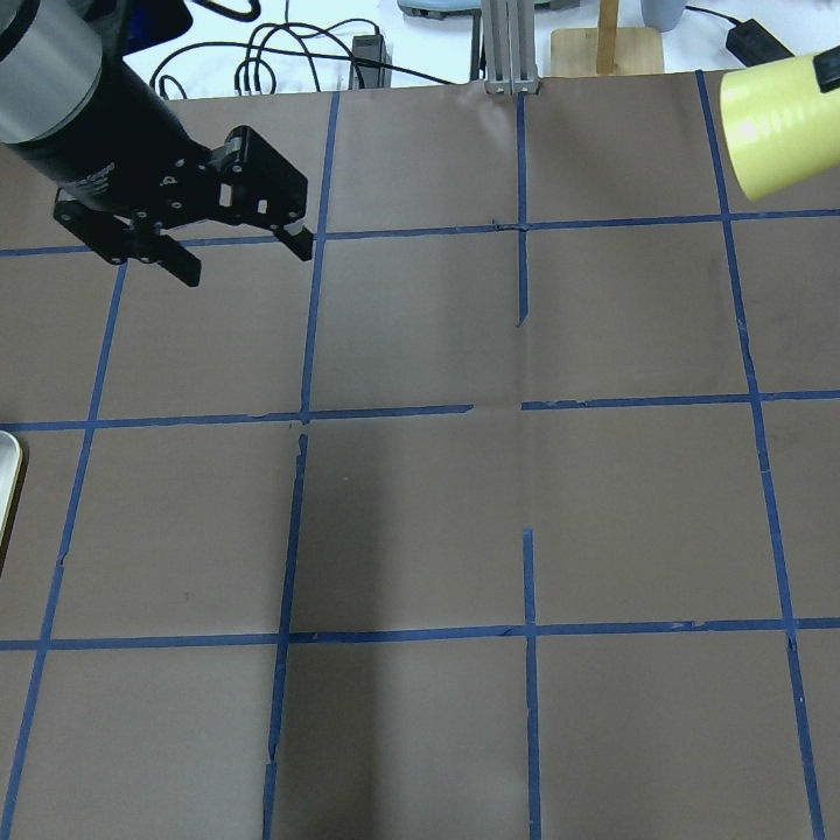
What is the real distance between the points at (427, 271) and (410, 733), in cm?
50.9
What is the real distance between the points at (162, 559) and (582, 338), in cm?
50.2
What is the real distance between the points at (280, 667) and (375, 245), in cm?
49.5
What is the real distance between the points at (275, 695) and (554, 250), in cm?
57.0
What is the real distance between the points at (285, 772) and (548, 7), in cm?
109.2
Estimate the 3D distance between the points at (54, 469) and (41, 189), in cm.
40.1
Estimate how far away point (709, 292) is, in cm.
93.4
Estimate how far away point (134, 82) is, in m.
0.426
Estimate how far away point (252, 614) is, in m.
0.805
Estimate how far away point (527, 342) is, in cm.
91.6
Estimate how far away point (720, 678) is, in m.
0.761
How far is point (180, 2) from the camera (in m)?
0.458
